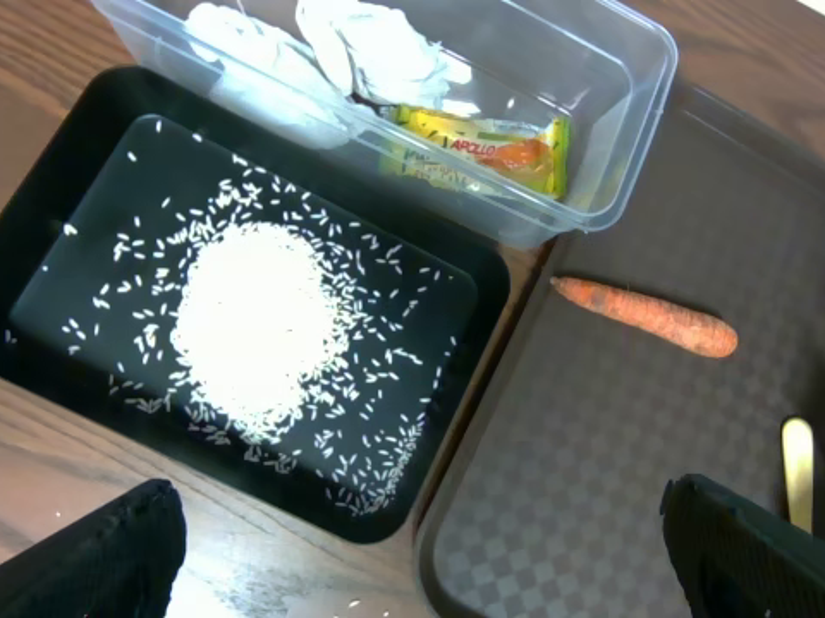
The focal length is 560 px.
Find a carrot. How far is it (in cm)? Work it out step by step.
Position in the image: (693, 328)
Edge pixels: (553, 284), (737, 346)
Size in pixels = sqrt((737 - 553)**2 + (346 - 284)**2) = 194 px
Actual size ~ 13.7 cm
Depth = focal length * actual size / size in pixels = 560 * 13.7 / 194 = 39.5 cm
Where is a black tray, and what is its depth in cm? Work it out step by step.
Position in the image: (146, 146)
Edge pixels: (16, 196), (457, 404)
Size in pixels = sqrt((457 - 16)**2 + (404 - 196)**2) = 488 px
Actual size ~ 27.8 cm
Depth = focal length * actual size / size in pixels = 560 * 27.8 / 488 = 31.9 cm
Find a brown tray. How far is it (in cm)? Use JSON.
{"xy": [753, 237], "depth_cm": 41.6}
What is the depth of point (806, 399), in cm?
40.2
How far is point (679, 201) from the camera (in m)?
0.411
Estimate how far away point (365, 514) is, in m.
0.340
